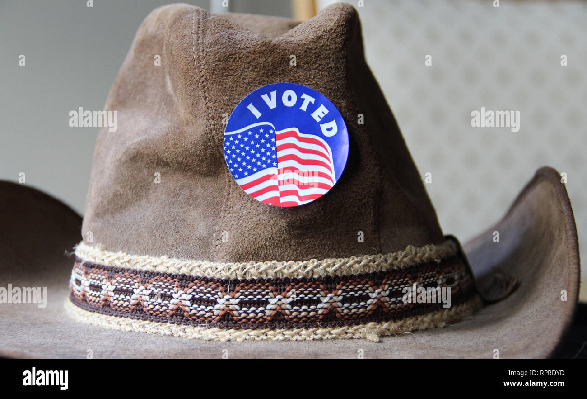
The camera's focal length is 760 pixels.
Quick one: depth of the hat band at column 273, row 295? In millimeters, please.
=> It's 303 millimeters away.
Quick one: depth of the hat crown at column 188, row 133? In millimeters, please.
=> It's 314 millimeters away.
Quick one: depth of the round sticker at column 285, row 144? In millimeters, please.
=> It's 311 millimeters away.
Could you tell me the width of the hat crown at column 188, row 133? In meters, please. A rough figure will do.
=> I'd estimate 0.13 meters.
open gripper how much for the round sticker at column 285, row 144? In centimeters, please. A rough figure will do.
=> Around 5 centimeters across.
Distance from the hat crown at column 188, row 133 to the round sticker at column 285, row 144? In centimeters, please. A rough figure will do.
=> Looks like 4 centimeters.
